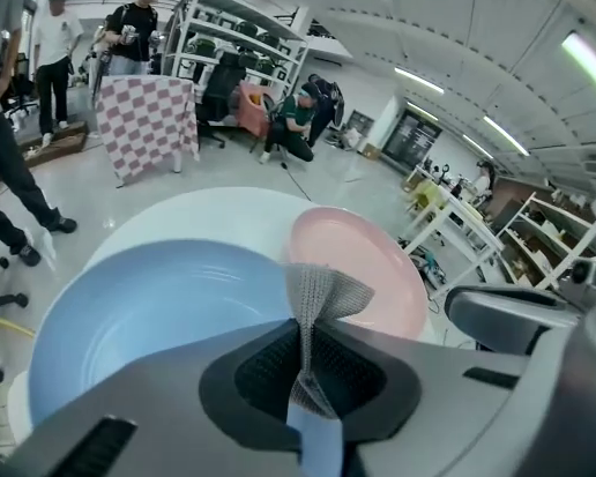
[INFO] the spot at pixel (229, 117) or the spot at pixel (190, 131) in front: the spot at pixel (190, 131)
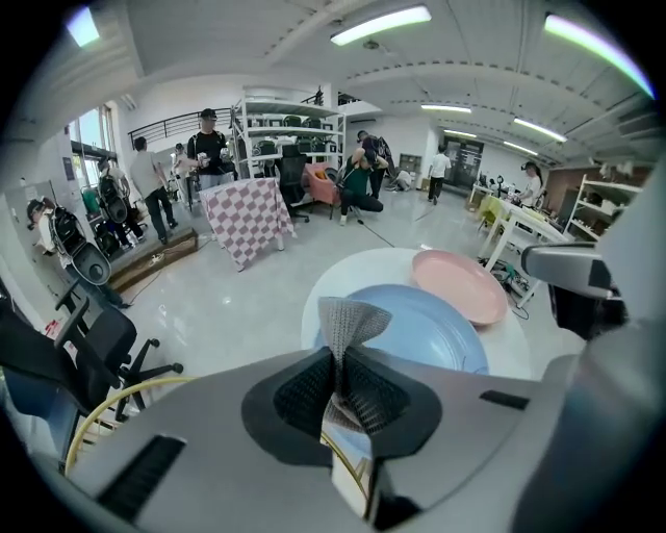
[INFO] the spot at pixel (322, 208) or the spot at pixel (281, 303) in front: the spot at pixel (281, 303)
